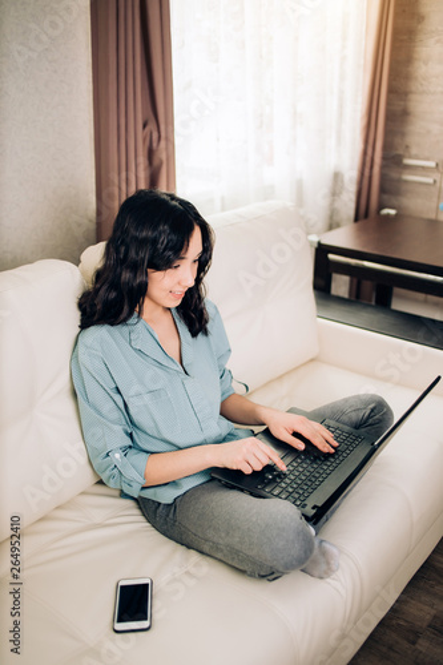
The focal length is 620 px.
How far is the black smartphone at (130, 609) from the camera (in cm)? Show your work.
Edge pixels: (132, 579), (132, 632)
Actual size across the line of sight: about 9.5 cm
Apparent size = 632 - 579 = 53 px
Distance = focal length * actual size / apparent size = 620 * 9.5 / 53 = 111.1 cm
